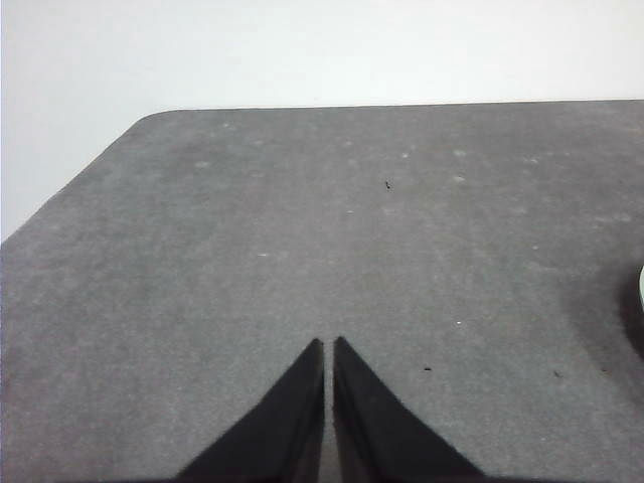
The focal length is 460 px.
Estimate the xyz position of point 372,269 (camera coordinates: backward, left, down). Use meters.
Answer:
(-0.349, -0.033, 0.021)

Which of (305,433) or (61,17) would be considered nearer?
(305,433)

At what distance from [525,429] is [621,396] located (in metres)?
0.061

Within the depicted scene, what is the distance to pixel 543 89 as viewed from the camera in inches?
26.98

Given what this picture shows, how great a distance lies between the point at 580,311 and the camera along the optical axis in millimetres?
306

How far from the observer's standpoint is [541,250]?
36.7cm

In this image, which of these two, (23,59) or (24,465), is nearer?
(24,465)

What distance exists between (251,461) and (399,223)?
34.7cm

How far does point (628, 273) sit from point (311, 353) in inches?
12.56

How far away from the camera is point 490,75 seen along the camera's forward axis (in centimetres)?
67.4

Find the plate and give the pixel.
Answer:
(641, 287)

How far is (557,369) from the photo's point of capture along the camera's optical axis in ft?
0.867

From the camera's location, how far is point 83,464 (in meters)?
0.222

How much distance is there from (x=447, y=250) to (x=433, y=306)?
7.2 centimetres

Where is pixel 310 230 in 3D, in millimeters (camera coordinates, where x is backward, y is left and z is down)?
(-399, 17, -10)

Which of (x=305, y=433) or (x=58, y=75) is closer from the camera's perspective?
(x=305, y=433)

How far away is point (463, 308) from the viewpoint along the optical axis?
1.017 feet

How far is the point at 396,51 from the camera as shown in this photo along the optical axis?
655 mm
